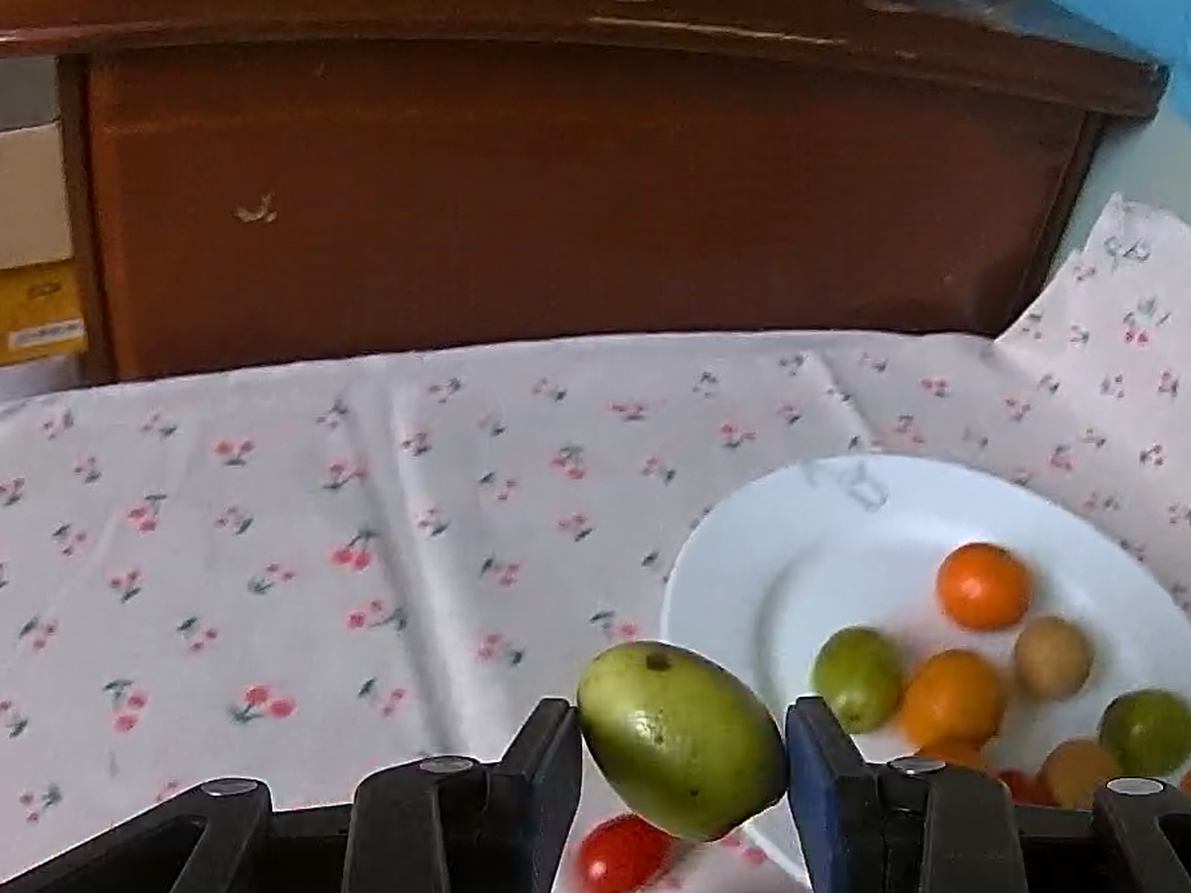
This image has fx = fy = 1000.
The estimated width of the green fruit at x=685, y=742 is 1in.
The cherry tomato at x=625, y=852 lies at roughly 9in from the camera.
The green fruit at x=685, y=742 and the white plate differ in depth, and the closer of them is the green fruit.
